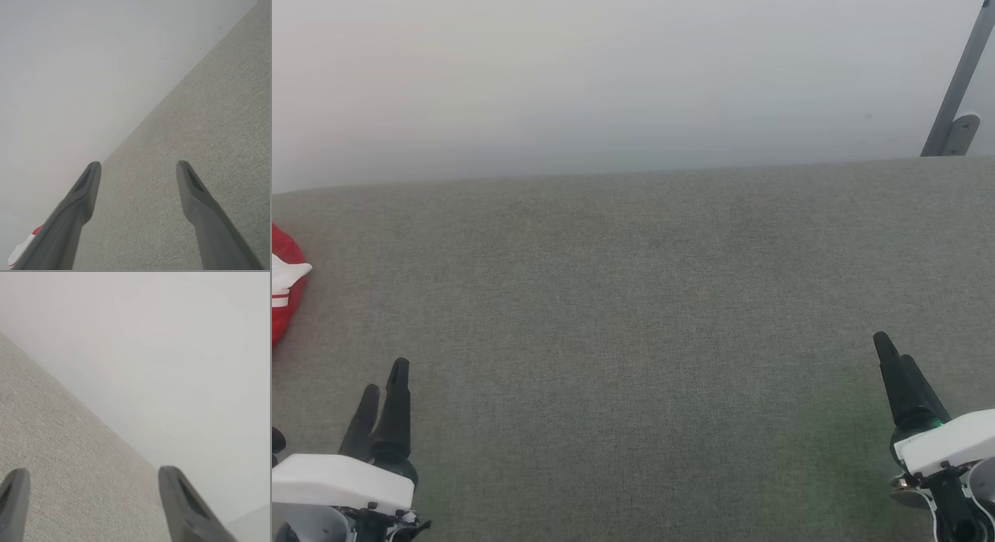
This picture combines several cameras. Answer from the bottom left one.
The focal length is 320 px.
> Could you work out the distance between the spot at [29, 381] and the spot at [233, 480]? [mm] Roughly is fine.
584 millimeters.
> Quick one: the spot at [122, 490] or the spot at [192, 388], which is farther out from the camera?
The spot at [192, 388].
> What depth would a depth sensor at the camera report for the spot at [218, 322]? [mm] Roughly is fine.
562 millimeters.
> What's the depth of the spot at [233, 480] in this frame? [mm] Roughly is fine.
770 millimeters.
